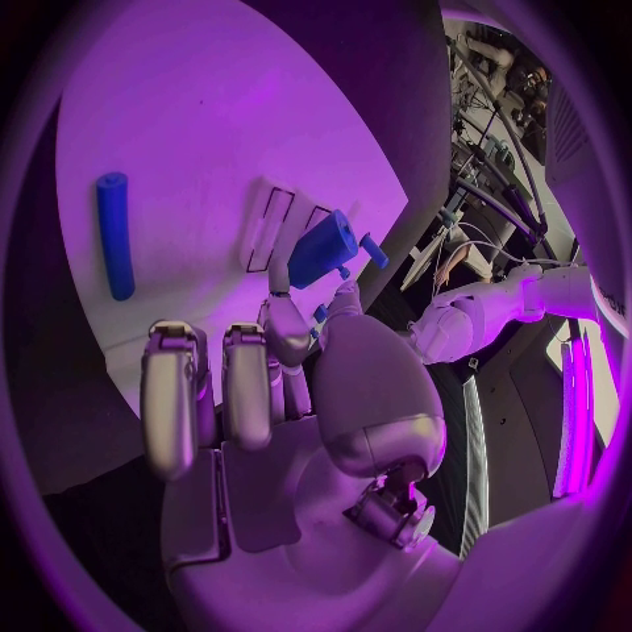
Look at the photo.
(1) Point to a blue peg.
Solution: 323,249
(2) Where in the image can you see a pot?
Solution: I'd need a view that shows the pot, and this one doesn't.
